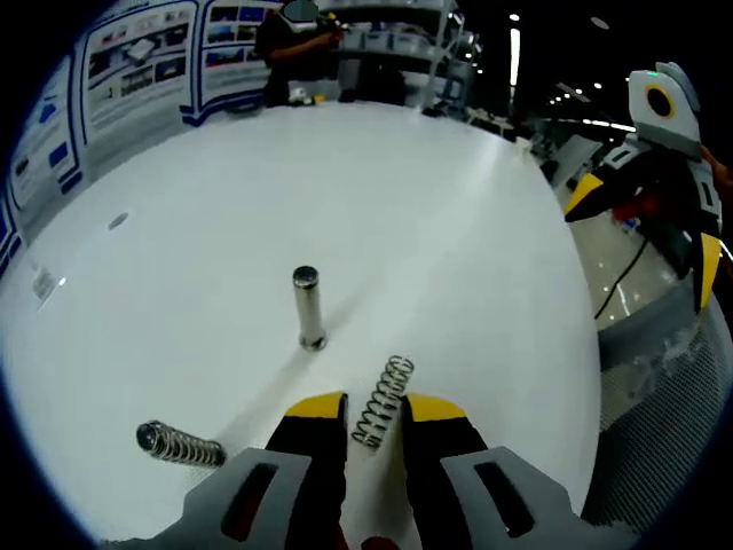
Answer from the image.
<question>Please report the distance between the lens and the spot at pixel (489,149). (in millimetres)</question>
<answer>about 676 mm</answer>
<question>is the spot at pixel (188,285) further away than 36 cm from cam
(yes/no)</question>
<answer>no</answer>
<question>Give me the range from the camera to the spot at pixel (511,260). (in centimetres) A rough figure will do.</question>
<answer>about 23 cm</answer>
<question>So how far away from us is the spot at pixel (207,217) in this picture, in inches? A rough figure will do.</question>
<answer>about 9 in</answer>
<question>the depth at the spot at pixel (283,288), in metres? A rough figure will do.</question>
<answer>about 0.17 m</answer>
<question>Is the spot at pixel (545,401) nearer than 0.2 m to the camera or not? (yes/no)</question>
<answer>yes</answer>
